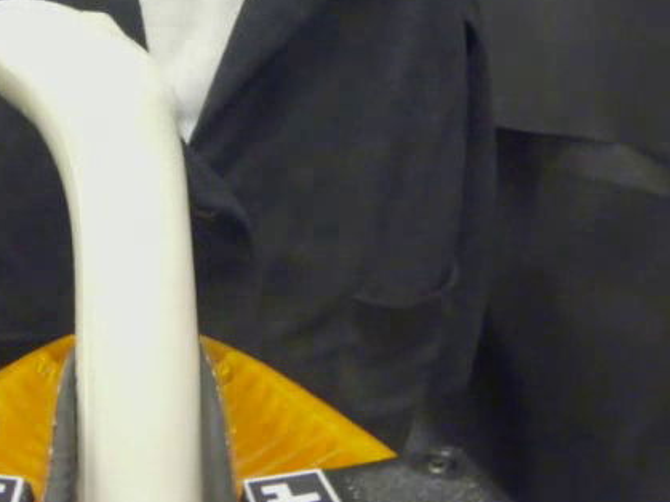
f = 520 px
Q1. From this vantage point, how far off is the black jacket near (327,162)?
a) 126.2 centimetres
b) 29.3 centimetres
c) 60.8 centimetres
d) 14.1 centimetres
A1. b)

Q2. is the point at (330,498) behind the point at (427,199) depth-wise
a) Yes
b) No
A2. b)

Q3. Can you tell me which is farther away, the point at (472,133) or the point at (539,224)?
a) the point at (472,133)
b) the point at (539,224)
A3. b)

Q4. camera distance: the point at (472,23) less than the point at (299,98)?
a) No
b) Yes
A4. a)

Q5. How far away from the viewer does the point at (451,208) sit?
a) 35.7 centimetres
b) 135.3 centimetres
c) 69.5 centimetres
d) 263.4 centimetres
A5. a)

